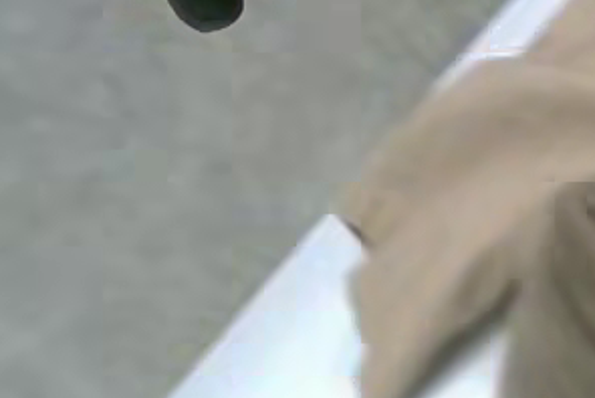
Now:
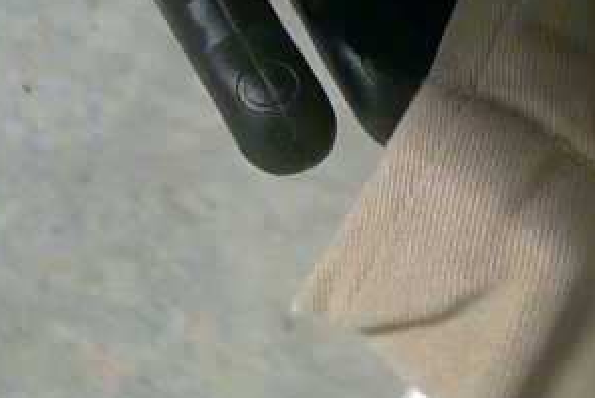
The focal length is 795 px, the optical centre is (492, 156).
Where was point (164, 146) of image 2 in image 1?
[158, 6]
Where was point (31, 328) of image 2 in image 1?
[20, 114]
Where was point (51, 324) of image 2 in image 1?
[36, 115]
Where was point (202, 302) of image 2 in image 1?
[155, 133]
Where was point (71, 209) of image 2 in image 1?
[74, 33]
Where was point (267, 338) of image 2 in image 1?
[197, 175]
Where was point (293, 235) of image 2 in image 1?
[239, 103]
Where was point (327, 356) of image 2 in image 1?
[240, 202]
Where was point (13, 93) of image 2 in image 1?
out of view
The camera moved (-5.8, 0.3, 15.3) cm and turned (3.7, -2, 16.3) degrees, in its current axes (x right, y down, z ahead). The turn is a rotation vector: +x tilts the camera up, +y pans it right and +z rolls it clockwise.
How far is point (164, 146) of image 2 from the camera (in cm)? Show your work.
Match in image 1: (158, 6)
Lens distortion: small
Corrected for the turn = (158, 6) rotated by (-3.7, 2, -16.3) degrees = (171, 153)
Shift in x = 171 - 164 = 7 px, too small to triangulate
Estimated depth ≈ 53.0 cm
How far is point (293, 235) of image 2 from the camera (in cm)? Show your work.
Match in image 1: (239, 103)
Lens distortion: small
Corrected for the turn = (239, 103) rotated by (-3.7, 2, -16.3) degrees = (271, 222)
Shift in x = 271 - 293 = -22 px
Pixels from centre = 271 - 492 = -221 px
Depth = (focal length * move right - pixels from centre * move ahead) / shift = (795 * (-5.8) - (-221) * 15.3) / (-22) = (-4611 - (-3381.3)) / (-22) = -1229.7 / (-22) = 55.9 cm
